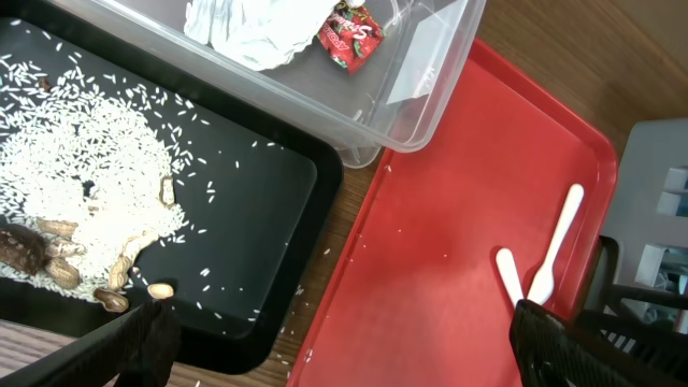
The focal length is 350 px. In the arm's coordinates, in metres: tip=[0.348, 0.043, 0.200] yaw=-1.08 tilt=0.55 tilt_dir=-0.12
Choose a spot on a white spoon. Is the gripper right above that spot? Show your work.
White spoon: at (541, 290)
Where the gripper would land: (261, 230)
Error right in the picture ~ 0.311 m
Error up in the picture ~ -0.076 m
Picture right, in the arm's axes = (cos(yaw), sin(yaw)) = (cos(-1.08), sin(-1.08)) = (0.471, -0.882)
Picture up, in the arm's axes = (-sin(yaw), cos(yaw)) = (0.882, 0.471)
Move = error right * picture right + error up * picture up = 0.311 * (0.471, -0.882) + (-0.076) * (0.882, 0.471) = (0.079, -0.310) m
Goal = tip + move = (0.348, 0.043) + (0.079, -0.310) = (0.427, -0.267) m
Length of the move = sqrt(0.079**2 + (-0.310)**2) = 0.320 m
Lined up (within 0.02 m)? 0.320 >= 0.02, so no
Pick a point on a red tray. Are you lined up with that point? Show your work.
Red tray: at (410, 329)
Where the gripper would land: (261, 230)
Error right in the picture ~ 0.146 m
Error up in the picture ~ -0.103 m
Picture right, in the arm's axes = (cos(yaw), sin(yaw)) = (cos(-1.08), sin(-1.08)) = (0.471, -0.882)
Picture up, in the arm's axes = (-sin(yaw), cos(yaw)) = (0.882, 0.471)
Move = error right * picture right + error up * picture up = 0.146 * (0.471, -0.882) + (-0.103) * (0.882, 0.471) = (-0.022, -0.177) m
Goal = tip + move = (0.348, 0.043) + (-0.022, -0.177) = (0.326, -0.134) m
Length of the move = sqrt((-0.022)**2 + (-0.177)**2) = 0.178 m
Lined up (within 0.02 m)? 0.178 >= 0.02, so no
